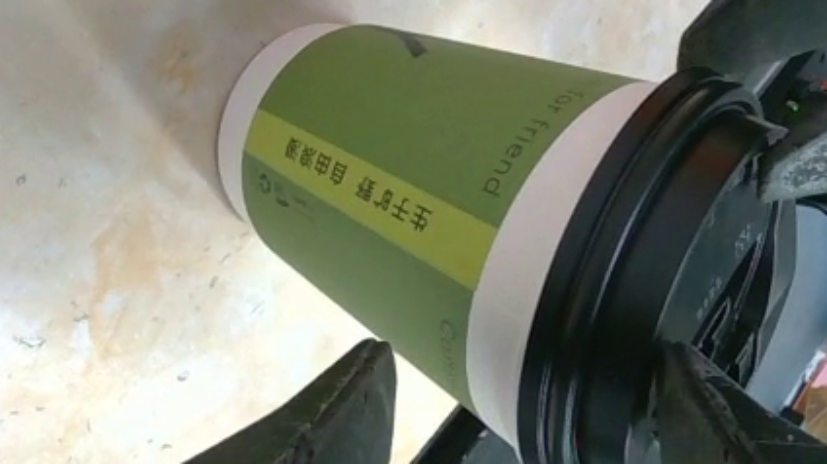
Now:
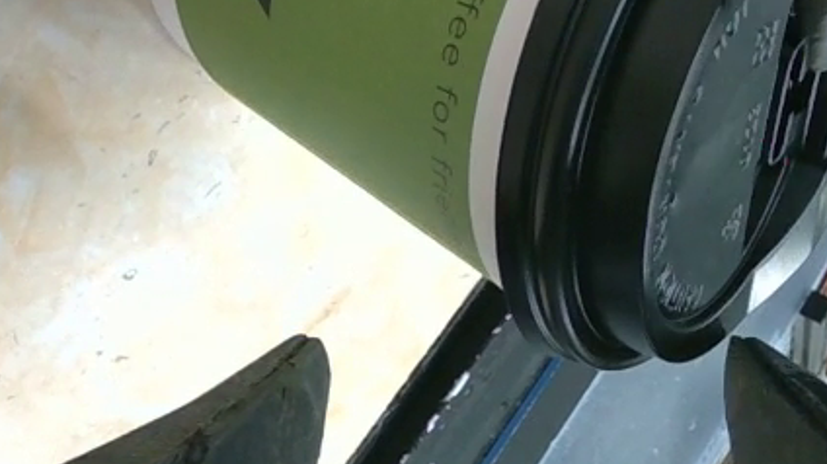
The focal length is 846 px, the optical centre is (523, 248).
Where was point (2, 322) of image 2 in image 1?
[80, 413]
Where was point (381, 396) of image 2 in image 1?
out of view
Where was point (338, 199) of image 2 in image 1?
hidden
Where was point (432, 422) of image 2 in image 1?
out of view
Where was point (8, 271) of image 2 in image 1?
[92, 371]
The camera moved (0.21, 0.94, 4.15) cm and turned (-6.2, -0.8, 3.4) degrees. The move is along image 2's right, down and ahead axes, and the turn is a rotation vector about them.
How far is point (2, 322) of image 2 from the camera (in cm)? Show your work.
Same point in image 1: (80, 413)
Lens distortion: small
With the camera's turn undone = (80, 413) rotated by (6.2, 0.8, -3.4) degrees = (110, 344)
Parallax in x = 110 - 2 = 108 px
Pixels from centre = 110 - 523 = -413 px
Depth = (focal length * move right - pixels from centre * move ahead) / parallax = (846 * 0.21 - (-413) * 4.15) / 108 = (177.66 - (-1713.95)) / 108 = 1891.61 / 108 = 17.5 cm
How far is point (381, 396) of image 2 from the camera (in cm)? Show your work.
Same point in image 1: out of view, so can't triangulate
Depth by eye ~ 30.5 cm
